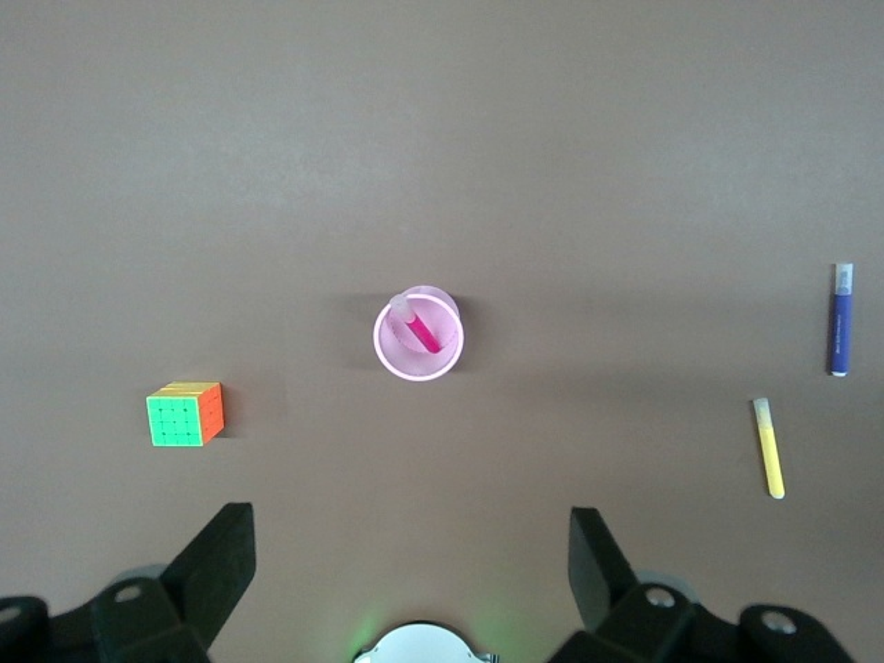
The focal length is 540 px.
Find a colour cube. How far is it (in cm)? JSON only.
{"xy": [185, 413], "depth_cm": 60.5}
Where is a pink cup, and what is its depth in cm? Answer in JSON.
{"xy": [401, 351], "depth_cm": 60.7}
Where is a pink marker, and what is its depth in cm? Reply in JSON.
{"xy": [401, 304], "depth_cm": 53.1}
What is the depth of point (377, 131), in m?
0.590
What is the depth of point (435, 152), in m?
0.593
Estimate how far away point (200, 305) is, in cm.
63.8
